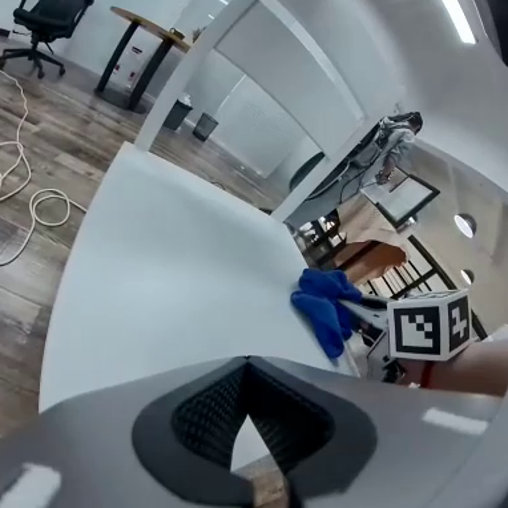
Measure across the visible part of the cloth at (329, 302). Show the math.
Physical size ≈ 12.8 cm
Opposite edges: (307, 268), (350, 334)
Size in pixels = √((350 − 307)² + (334 − 268)²) = 79 px
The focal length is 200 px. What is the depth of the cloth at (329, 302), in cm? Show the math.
Depth = focal length × physical size ÷ size in pixels = 200 × 12.8 ÷ 79 = 32.4 cm
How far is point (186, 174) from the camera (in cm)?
32.4
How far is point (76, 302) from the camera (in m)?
0.109
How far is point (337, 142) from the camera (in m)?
0.369
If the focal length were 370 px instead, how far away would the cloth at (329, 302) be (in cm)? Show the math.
Depth = focal length × physical size ÷ size in pixels = 370 × 12.8 ÷ 79 = 59.9 cm
